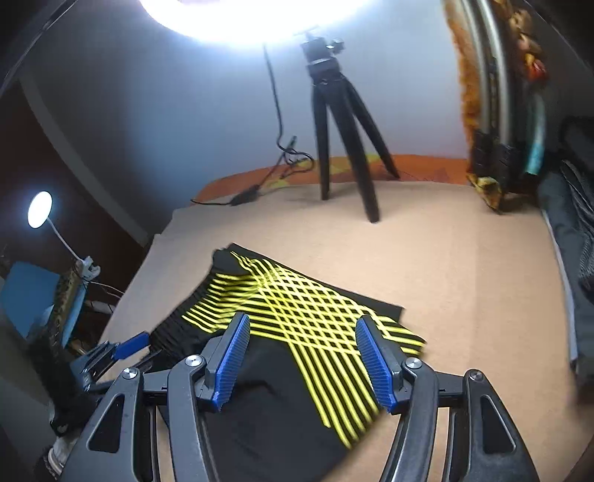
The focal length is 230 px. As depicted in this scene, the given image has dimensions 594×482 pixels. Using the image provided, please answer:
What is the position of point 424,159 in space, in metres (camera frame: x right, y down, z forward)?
(0.193, -0.149, 0.289)

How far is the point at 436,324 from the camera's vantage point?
152 millimetres

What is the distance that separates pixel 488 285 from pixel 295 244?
215 mm

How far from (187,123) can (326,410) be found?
601 mm

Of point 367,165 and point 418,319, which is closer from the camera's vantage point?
point 418,319

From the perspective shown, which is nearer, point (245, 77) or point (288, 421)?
point (288, 421)

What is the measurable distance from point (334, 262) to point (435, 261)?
10.3 cm

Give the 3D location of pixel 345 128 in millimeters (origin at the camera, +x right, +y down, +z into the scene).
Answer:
(48, -129, 201)

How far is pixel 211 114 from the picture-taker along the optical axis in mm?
394

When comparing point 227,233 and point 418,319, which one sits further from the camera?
point 227,233

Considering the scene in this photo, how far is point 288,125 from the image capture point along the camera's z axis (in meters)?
0.353

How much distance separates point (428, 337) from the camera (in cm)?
14.9

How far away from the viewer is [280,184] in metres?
0.394

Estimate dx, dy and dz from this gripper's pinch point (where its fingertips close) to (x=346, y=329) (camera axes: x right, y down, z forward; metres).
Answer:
(0.037, 0.021, 0.044)

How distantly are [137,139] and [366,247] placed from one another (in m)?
0.770

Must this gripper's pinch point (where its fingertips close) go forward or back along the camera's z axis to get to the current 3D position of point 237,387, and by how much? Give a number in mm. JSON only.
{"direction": "forward", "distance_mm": 41}

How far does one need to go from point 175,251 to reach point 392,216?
1.240 feet

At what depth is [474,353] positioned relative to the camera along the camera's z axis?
12.3 cm

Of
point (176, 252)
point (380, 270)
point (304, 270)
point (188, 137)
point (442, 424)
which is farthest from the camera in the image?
point (188, 137)

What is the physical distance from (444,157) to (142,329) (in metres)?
0.538

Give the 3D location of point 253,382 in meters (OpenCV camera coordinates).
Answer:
(-0.038, 0.106, 0.169)

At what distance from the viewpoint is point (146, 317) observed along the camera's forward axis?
30.8cm

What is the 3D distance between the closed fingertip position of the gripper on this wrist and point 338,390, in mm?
69

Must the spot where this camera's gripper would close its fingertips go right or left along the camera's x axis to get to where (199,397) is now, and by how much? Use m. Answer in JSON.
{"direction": "left", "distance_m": 0.033}

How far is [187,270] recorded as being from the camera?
33.7 cm

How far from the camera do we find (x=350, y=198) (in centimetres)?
29.5

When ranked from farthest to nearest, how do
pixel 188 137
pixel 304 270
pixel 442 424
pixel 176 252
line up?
pixel 188 137
pixel 176 252
pixel 304 270
pixel 442 424
